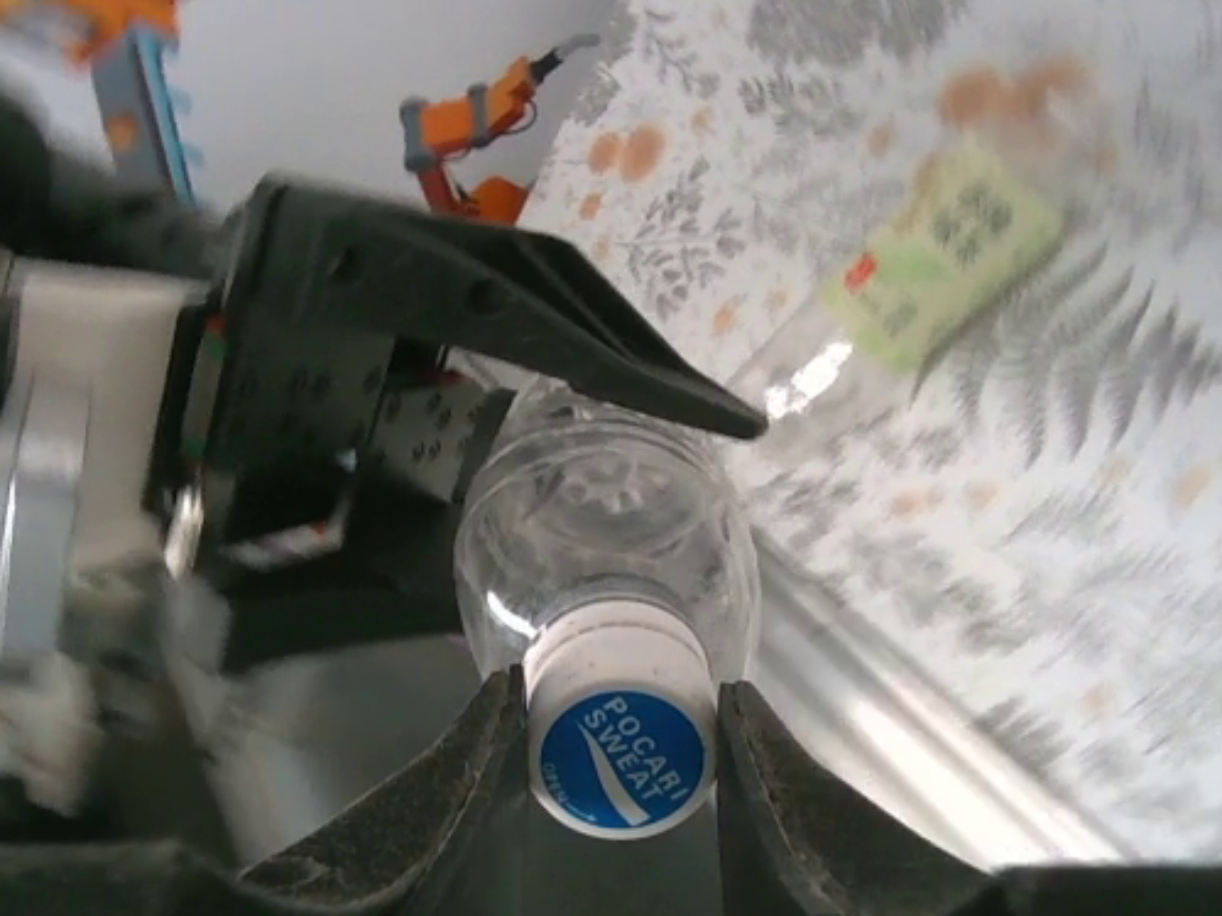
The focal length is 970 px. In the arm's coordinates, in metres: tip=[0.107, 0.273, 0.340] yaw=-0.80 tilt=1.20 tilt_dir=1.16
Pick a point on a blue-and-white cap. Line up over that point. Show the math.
Blue-and-white cap: pixel (620, 750)
Spot straight below the gripper: (1220, 723)
Gap right in the image: about 0.006 m, ignoring height (the point only appears left of the landing spot because of the viewpoint)
Gap up in the image: about -0.009 m
Image right, in the arm's axes = (cos(yaw), sin(yaw)) = (cos(-0.80), sin(-0.80)) = (0.697, -0.717)
Image up, in the arm's axes = (-sin(yaw), cos(yaw)) = (0.717, 0.697)
Move = gap right * image right + gap up * image up = 0.006 * (0.697, -0.717) + (-0.009) * (0.717, 0.697) = (-0.002, -0.011) m
Goal = tip + move = (0.107, 0.273) + (-0.002, -0.011) = (0.105, 0.262) m
Length of the move = sqrt((-0.002)^2 + (-0.011)^2) = 0.011 m
Lined up already (within 0.02 m)? 0.011 < 0.02, so yes
